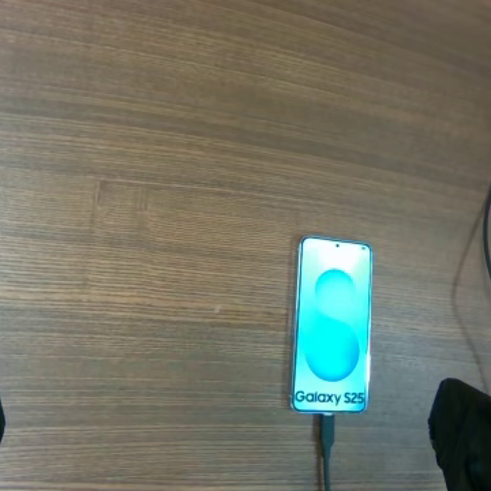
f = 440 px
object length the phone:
0.145 m
